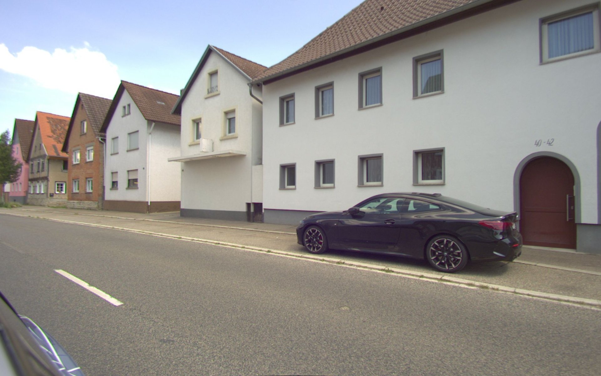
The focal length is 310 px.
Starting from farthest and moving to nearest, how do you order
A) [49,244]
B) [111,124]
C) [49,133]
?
[49,133] → [111,124] → [49,244]

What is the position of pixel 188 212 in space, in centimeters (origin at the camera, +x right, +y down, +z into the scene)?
(-608, 141, 1774)

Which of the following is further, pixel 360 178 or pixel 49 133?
pixel 49 133

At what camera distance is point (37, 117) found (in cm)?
4017

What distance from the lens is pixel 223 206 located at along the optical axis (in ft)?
51.6

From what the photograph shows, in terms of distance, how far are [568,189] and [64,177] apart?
4658cm

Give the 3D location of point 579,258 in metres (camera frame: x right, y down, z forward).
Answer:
(5.83, 1.42, 6.42)

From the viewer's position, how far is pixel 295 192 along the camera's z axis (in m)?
12.5

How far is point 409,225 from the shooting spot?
5813 mm

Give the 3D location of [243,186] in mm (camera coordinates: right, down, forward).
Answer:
(-2419, -18, 14597)

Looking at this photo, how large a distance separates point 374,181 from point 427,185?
233 cm

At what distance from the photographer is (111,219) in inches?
765

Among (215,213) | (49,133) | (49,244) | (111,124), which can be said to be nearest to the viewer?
(49,244)

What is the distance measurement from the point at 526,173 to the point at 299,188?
7258mm

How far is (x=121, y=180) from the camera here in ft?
78.8

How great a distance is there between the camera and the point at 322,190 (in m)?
11.6

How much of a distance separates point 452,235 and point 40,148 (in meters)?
49.1

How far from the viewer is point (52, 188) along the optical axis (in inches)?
1471

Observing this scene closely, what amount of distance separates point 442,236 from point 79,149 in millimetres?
33852

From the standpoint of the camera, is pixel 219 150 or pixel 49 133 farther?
pixel 49 133

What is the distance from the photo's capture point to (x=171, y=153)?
2264 cm

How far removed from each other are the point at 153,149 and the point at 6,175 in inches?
1144

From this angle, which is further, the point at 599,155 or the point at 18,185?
the point at 18,185
